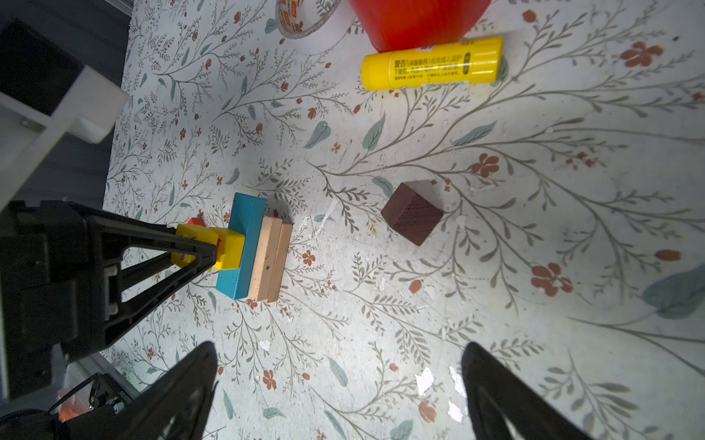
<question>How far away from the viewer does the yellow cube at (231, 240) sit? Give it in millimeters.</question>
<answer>Approximately 208 millimeters.</answer>
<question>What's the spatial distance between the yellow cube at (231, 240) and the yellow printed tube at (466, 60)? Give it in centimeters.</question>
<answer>That's roughly 21.4 centimeters.</answer>
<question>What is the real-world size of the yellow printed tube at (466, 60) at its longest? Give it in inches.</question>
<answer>Somewhere around 3.8 inches.</answer>
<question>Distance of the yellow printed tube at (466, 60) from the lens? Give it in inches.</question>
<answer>The camera is 6.3 inches from the yellow printed tube at (466, 60).</answer>
